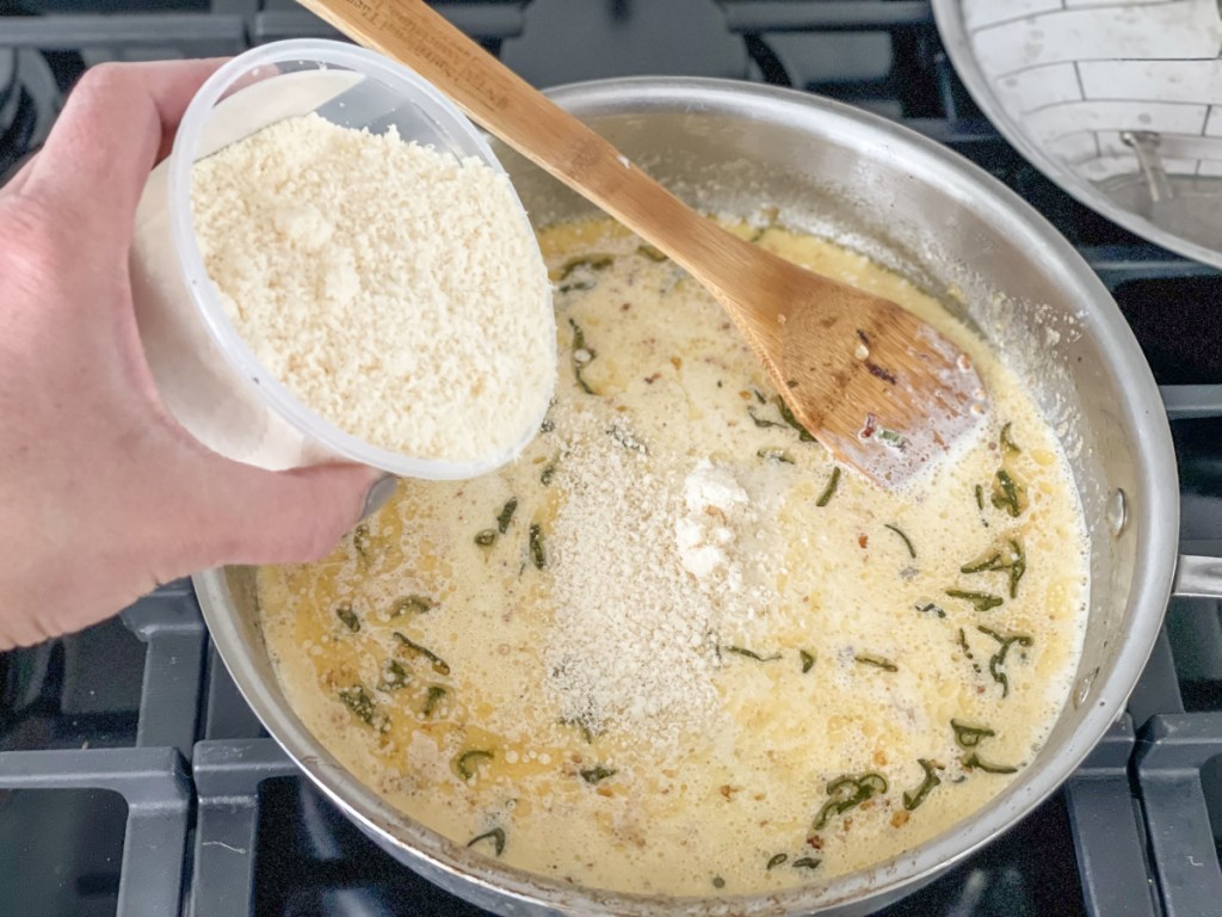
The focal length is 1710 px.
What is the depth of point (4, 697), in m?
0.54
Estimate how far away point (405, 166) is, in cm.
47.6
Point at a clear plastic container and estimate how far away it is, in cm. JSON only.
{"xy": [193, 300], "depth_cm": 41.3}
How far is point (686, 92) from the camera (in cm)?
61.1
